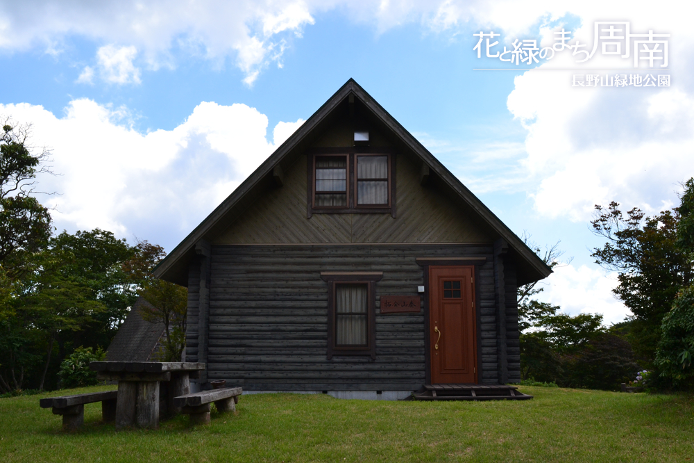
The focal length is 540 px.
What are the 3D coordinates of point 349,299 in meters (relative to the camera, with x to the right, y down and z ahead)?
(0.06, 1.75, 13.84)

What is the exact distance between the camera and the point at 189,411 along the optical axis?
8.23 meters

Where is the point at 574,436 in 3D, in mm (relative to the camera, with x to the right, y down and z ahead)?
(3357, 3019, 7898)

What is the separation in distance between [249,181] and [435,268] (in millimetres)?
5190

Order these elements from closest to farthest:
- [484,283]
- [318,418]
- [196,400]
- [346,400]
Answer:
[196,400] → [318,418] → [346,400] → [484,283]

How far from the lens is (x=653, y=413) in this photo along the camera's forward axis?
962cm

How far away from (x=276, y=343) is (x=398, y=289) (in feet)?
11.1

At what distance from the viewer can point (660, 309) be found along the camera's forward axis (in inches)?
836

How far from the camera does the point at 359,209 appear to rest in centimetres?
1416

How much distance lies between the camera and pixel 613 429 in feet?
27.5

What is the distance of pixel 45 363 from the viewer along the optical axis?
113 ft

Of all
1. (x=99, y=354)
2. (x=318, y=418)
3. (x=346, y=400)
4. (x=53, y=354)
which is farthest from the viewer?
(x=53, y=354)

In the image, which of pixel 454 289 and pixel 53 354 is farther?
pixel 53 354

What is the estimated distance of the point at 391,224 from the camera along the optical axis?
14.1 metres

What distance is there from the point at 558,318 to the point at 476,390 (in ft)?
60.7

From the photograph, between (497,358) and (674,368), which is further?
(497,358)

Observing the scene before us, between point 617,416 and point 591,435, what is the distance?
197cm

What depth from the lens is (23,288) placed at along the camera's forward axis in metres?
31.9

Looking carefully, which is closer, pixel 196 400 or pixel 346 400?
pixel 196 400

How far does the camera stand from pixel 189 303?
13852 mm

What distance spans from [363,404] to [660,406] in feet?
18.4

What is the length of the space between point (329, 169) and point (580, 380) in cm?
2009

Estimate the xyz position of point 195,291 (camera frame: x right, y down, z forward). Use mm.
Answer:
(-3940, 1560, 13938)
